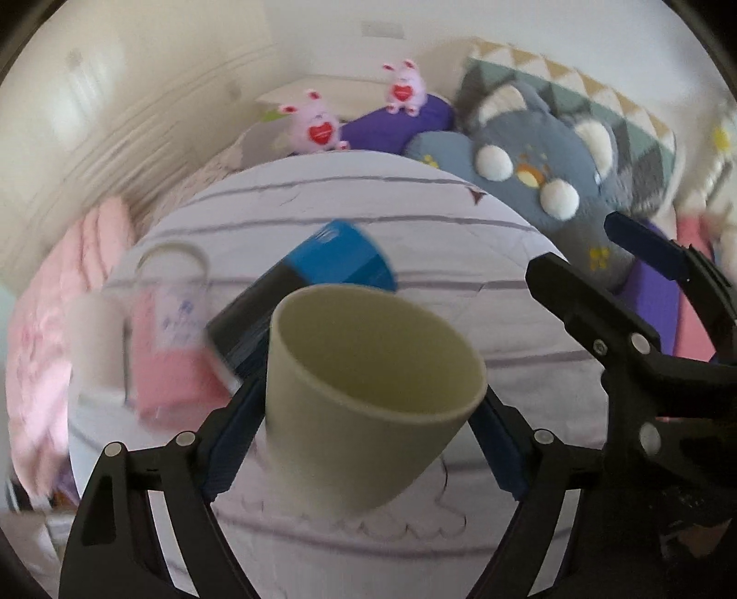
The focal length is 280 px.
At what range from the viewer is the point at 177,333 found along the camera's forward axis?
146mm

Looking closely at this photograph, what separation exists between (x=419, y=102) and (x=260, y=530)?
874mm

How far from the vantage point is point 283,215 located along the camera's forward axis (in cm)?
26.2

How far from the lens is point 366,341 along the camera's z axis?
0.12 metres

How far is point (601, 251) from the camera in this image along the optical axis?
1.426ft

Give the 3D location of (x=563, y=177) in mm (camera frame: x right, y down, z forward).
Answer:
(445, -280, 467)

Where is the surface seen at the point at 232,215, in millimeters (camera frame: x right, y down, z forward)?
(-141, -95, 275)

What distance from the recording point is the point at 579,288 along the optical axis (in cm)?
6.9

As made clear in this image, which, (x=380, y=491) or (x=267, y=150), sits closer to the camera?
(x=380, y=491)

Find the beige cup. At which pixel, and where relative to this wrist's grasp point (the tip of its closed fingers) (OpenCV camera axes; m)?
[368,391], offset (0.003, 0.005, -0.005)

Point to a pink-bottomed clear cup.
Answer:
[171, 332]

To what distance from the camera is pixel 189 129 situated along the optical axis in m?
1.27

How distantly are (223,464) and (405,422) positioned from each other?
0.185 feet

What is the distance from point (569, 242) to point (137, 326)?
728mm

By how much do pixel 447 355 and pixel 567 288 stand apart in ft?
0.17

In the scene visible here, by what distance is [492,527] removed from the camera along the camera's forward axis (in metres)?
0.12

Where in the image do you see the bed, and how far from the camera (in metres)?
[460, 239], 0.223 metres

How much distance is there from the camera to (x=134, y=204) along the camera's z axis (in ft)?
4.16

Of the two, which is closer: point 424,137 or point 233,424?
point 233,424

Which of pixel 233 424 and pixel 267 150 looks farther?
pixel 267 150
